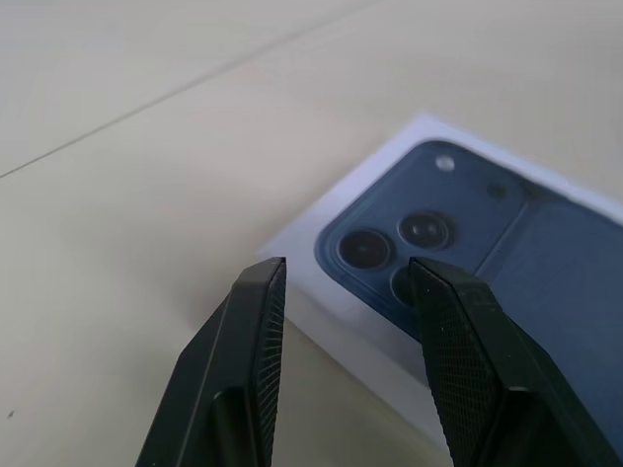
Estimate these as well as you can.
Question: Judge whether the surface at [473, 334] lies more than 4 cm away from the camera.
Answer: yes

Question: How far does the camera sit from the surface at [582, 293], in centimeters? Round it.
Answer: Maybe 11 cm.

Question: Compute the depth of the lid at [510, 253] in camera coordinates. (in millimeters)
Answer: Depth: 118 mm.

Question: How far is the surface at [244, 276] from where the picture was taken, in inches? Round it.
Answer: Maybe 4 in.

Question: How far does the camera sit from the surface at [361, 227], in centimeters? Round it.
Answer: That's 13 cm.

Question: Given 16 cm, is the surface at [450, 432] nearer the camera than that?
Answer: yes

